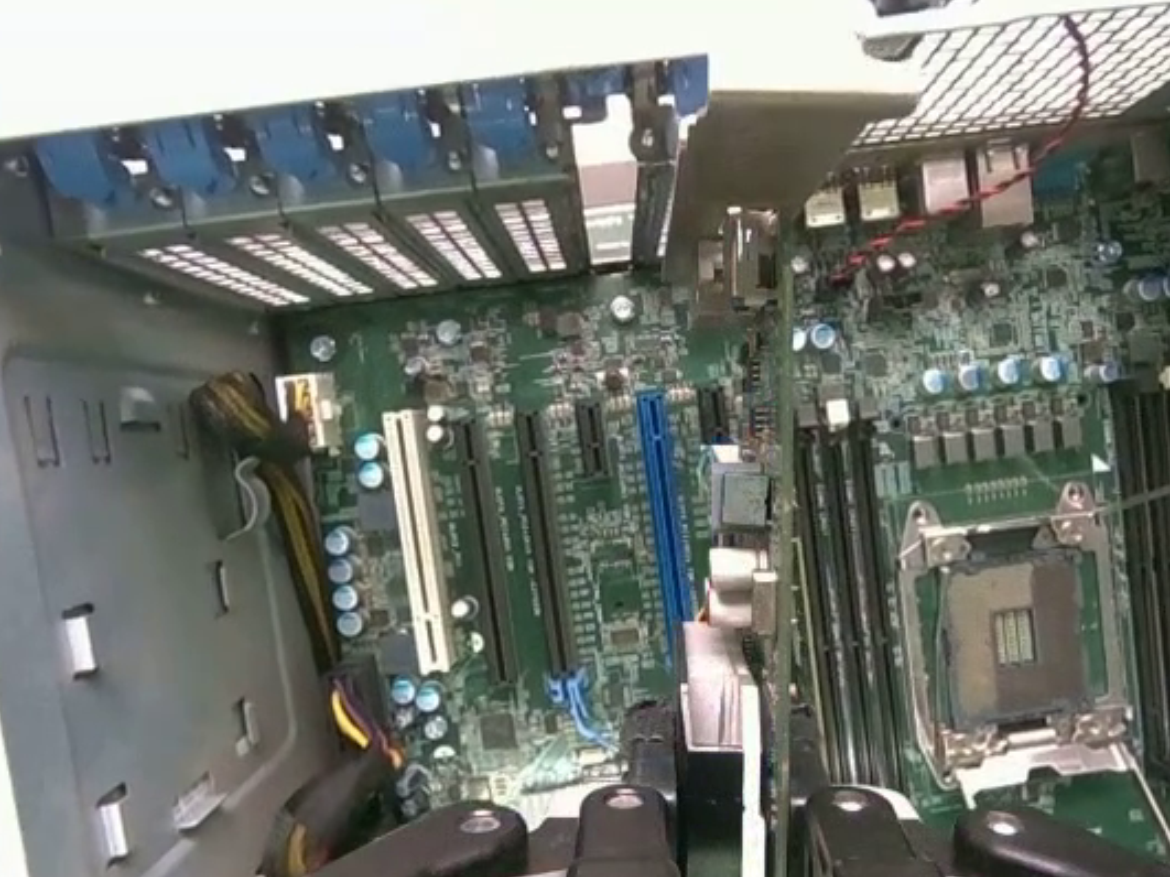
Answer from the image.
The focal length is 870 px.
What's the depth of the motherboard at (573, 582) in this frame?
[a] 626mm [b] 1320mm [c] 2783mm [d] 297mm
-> d
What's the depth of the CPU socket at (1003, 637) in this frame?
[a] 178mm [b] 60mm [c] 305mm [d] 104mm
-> c
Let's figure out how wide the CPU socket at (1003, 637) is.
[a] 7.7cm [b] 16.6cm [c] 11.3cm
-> a
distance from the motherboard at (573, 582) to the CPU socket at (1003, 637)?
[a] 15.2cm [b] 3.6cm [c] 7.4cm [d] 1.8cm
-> a
